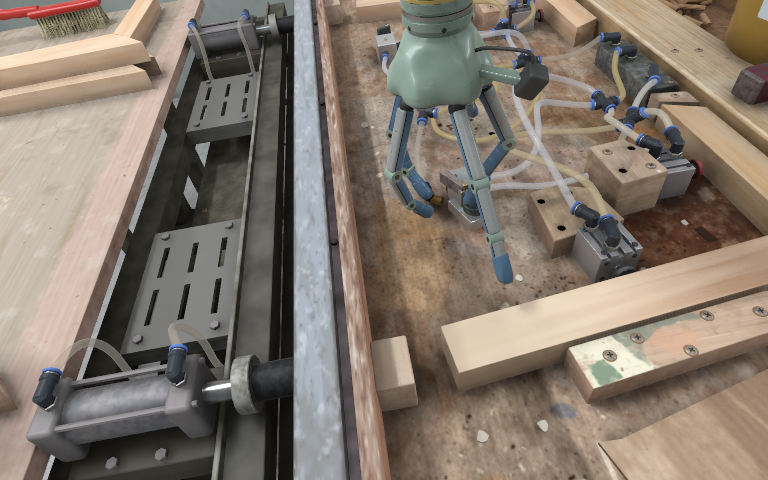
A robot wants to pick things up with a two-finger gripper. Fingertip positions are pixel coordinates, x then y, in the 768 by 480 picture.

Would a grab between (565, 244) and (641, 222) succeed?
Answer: Yes

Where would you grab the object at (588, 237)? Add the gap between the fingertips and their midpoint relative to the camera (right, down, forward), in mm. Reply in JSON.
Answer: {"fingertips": [[562, 219], [635, 260]], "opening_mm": 84, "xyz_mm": [218, -1, 481]}

